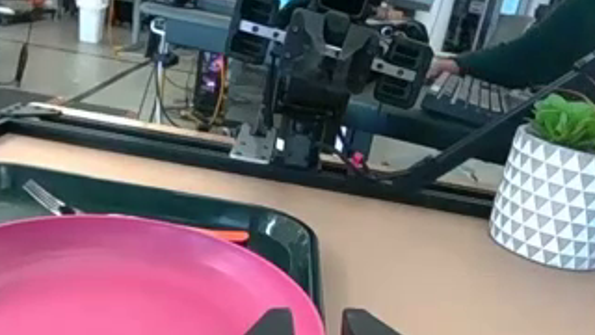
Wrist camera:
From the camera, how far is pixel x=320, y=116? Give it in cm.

~75.8 centimeters

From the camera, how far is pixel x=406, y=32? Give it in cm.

~66.4 centimeters

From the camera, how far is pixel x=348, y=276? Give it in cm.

~53.6 centimeters

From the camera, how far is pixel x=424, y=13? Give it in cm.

~153.3 centimeters

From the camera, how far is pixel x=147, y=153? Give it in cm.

~76.4 centimeters

